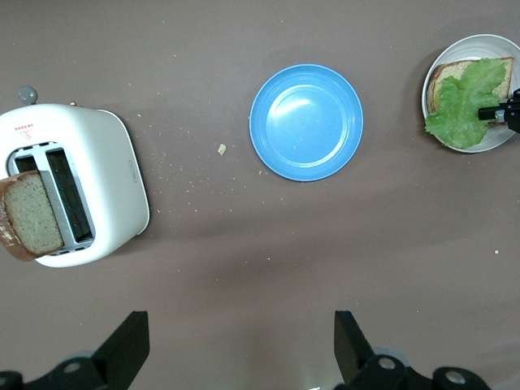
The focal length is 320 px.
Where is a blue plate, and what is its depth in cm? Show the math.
Pixel: (305, 118)
Edge pixels: (306, 64), (306, 180)
Size in pixels = 180 − 64 = 116 px
Actual size ≈ 19.9 cm
Depth = focal length × actual size ÷ size in pixels = 320 × 19.9 ÷ 116 = 54.9 cm
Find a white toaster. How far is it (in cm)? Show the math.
Pixel: (80, 149)
Edge pixels: (49, 104), (94, 260)
Size in pixels = √((94 − 49)² + (260 − 104)²) = 162 px
Actual size ≈ 21.3 cm
Depth = focal length × actual size ÷ size in pixels = 320 × 21.3 ÷ 162 = 42.1 cm
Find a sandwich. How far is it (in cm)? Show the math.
Pixel: (466, 85)
Edge pixels: (468, 147), (470, 60)
Size in pixels = √((470 − 468)² + (147 − 60)²) = 87 px
Actual size ≈ 14.7 cm
Depth = focal length × actual size ÷ size in pixels = 320 × 14.7 ÷ 87 = 54.1 cm
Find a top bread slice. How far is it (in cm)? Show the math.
Pixel: (29, 231)
Edge pixels: (10, 176), (37, 256)
Size in pixels = √((37 − 10)² + (256 − 176)²) = 84 px
Actual size ≈ 10.1 cm
Depth = focal length × actual size ÷ size in pixels = 320 × 10.1 ÷ 84 = 38.5 cm
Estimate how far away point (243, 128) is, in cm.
56.7
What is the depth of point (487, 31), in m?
0.551
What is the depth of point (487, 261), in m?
0.624
